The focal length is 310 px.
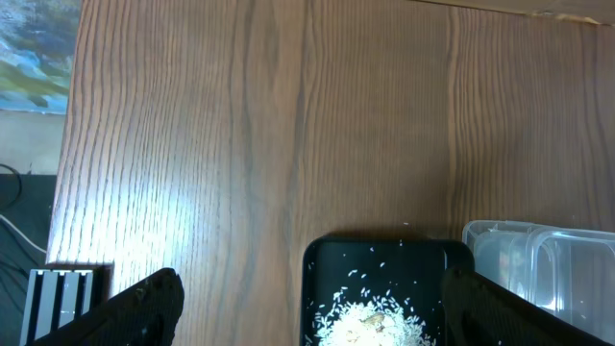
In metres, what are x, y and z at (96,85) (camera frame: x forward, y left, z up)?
(0.356, 0.246, 0.102)

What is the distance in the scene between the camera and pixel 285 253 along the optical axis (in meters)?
0.357

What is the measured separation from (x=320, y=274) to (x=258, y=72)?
25.0cm

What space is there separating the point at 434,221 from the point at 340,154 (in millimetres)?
142

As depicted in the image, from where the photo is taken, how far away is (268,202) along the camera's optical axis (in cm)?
36.2

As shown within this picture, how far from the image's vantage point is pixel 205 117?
36.5 centimetres

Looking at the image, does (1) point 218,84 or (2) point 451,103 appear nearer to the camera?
(1) point 218,84

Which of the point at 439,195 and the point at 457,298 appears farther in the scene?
the point at 439,195

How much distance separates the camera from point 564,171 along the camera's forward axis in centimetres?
40.9

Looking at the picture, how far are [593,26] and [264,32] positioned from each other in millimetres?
464

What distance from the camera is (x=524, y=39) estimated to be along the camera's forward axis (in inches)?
16.74

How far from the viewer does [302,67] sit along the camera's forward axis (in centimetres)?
38.5

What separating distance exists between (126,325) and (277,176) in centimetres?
29.7

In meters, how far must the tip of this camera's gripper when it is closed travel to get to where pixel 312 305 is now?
0.278

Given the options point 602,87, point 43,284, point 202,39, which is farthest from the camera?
point 602,87

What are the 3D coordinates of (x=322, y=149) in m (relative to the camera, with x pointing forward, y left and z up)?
(0.376, -0.015, 0.029)

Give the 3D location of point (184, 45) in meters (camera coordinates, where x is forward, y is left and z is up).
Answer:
(0.372, 0.150, 0.154)

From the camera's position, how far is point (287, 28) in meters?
0.390

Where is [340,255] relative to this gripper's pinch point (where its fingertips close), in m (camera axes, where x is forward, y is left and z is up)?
(0.264, -0.036, -0.060)

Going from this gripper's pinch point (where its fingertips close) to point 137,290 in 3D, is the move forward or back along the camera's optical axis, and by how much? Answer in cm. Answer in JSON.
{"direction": "back", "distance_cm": 1.8}

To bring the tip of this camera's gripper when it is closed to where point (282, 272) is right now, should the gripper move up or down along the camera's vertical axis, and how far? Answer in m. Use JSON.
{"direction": "down", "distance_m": 0.078}

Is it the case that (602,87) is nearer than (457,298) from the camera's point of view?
No

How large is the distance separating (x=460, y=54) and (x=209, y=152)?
13.71 inches

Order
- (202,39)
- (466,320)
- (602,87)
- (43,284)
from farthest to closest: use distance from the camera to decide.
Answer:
(602,87)
(202,39)
(43,284)
(466,320)

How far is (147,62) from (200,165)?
5.45 inches

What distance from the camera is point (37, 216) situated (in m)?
1.000

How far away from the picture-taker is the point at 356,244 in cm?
36.1
